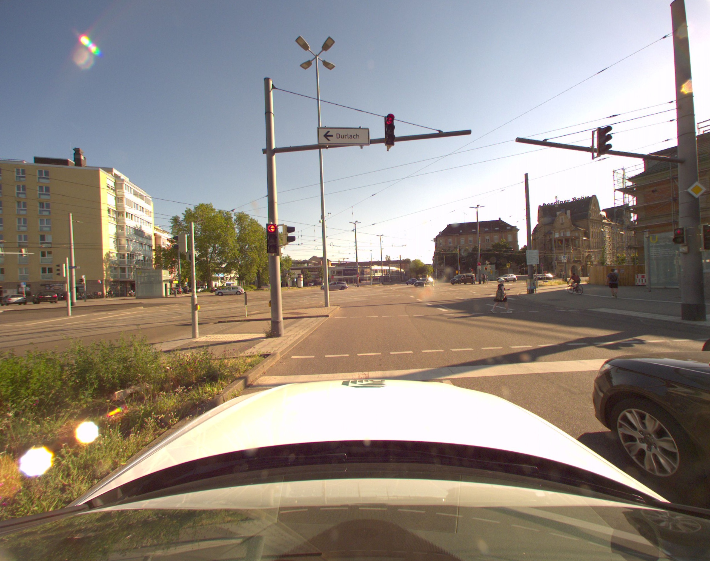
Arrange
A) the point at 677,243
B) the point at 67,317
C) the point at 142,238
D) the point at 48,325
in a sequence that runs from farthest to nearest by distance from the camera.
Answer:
the point at 142,238 → the point at 67,317 → the point at 48,325 → the point at 677,243

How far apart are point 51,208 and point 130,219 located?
35.4 ft

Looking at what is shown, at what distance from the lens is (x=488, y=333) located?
24.5 feet

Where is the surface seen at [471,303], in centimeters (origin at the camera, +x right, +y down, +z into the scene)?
(689, 151, 1647)

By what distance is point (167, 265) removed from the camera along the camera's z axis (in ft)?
174

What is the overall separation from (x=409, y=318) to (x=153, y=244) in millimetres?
78525

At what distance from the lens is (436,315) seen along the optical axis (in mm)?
11710

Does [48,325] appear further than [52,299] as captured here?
No

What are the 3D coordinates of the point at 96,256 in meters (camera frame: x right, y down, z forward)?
(-46.35, -3.94, 46.69)

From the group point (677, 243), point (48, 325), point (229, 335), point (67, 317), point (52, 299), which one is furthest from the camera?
point (52, 299)

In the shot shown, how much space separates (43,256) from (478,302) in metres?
68.1

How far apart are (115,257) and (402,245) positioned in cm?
5547

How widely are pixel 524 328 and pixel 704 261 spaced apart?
69.6 ft

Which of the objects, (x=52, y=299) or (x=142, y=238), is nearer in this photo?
(x=52, y=299)

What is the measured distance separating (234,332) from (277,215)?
4.08m

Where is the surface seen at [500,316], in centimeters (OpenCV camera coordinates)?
(575, 153, 1091)

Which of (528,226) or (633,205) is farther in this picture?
(633,205)

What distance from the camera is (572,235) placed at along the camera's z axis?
78.4m

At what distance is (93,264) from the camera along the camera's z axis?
46604mm

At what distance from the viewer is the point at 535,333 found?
7355mm

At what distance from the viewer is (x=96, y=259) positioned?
46747 mm

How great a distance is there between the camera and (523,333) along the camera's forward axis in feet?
24.3

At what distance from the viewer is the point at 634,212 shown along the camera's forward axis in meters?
30.0
